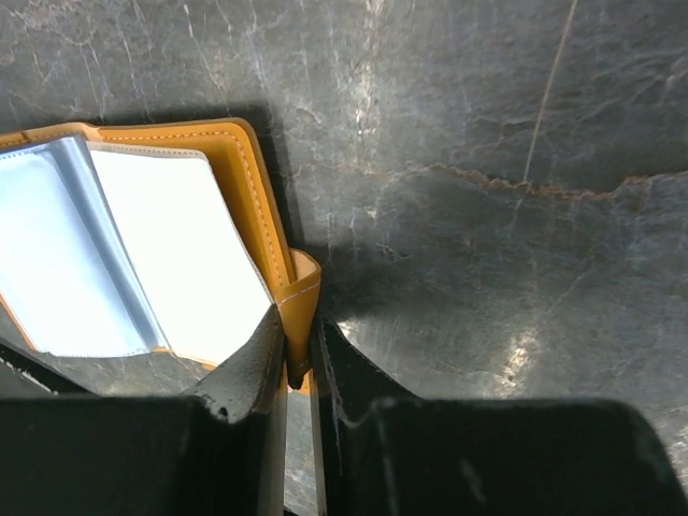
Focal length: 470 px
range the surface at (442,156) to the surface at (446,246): 0.02 m
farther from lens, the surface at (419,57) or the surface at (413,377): The surface at (413,377)
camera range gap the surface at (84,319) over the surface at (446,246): 0.07 m
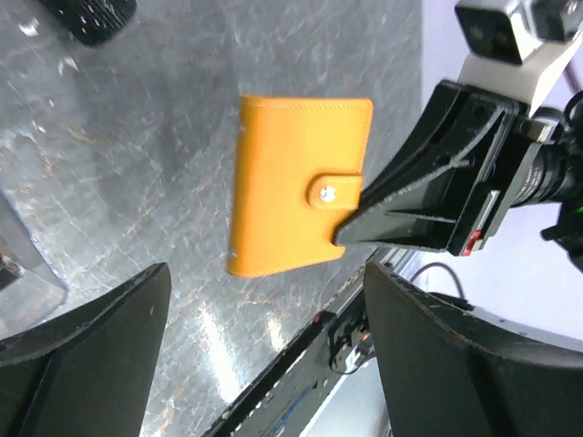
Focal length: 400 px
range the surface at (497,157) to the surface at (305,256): 0.13 m
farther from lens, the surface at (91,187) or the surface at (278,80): The surface at (278,80)
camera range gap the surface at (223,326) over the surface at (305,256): 0.12 m
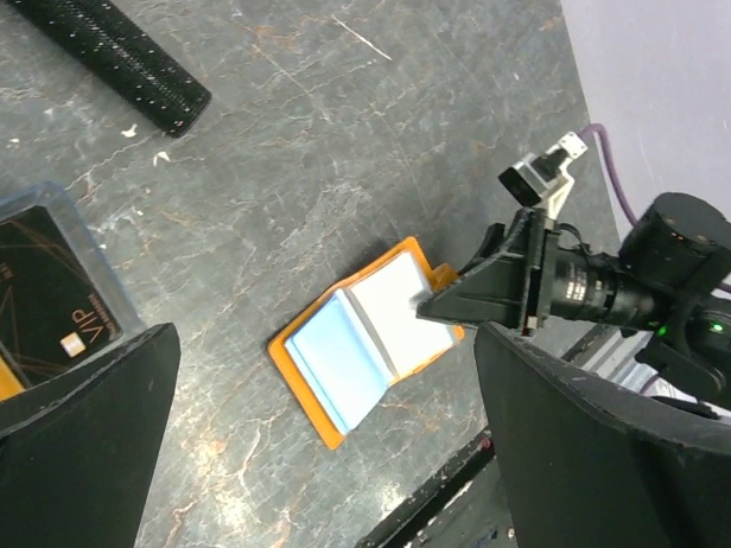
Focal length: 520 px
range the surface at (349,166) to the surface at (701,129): 0.48 m
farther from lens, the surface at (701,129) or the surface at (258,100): The surface at (701,129)
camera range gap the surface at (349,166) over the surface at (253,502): 0.08 m
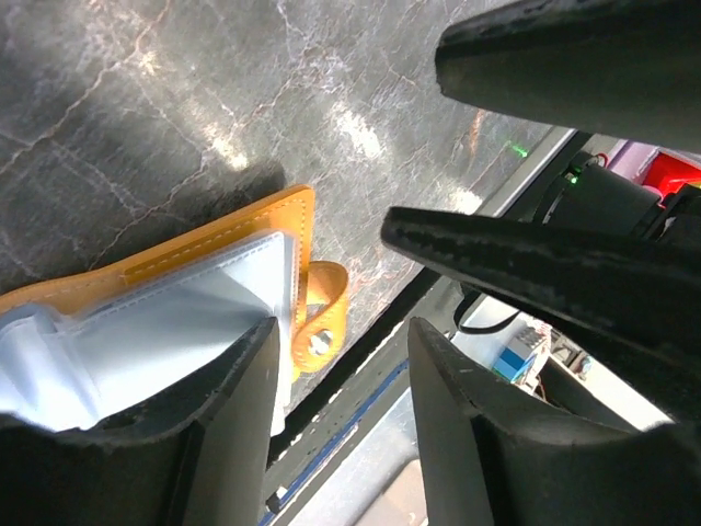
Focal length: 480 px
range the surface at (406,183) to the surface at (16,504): 0.18 m
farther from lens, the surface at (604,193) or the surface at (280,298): The surface at (604,193)
